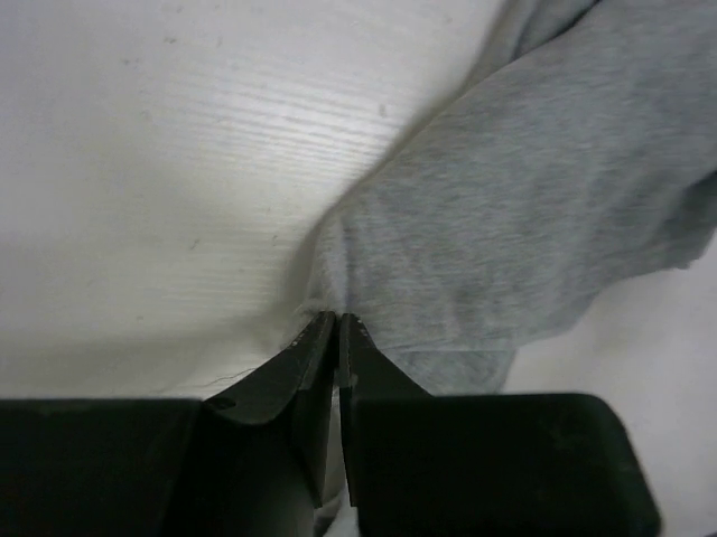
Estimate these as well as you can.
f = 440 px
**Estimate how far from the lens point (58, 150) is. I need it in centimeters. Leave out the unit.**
13.5

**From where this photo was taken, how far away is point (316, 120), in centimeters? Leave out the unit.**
16.8

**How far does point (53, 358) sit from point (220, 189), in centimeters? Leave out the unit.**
7.9

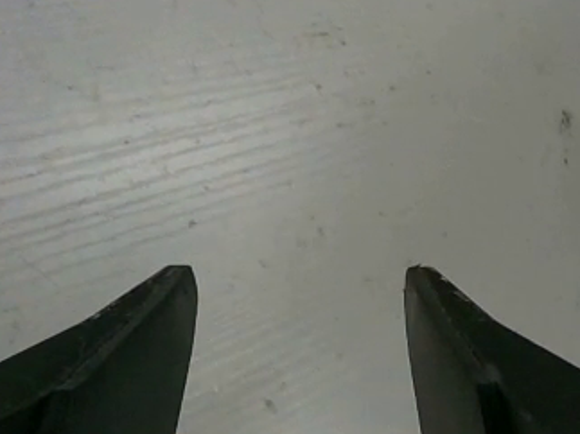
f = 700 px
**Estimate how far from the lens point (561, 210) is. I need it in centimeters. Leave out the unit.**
28.3

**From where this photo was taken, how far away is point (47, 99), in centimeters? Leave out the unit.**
20.3

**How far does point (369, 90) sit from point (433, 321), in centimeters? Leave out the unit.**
15.3

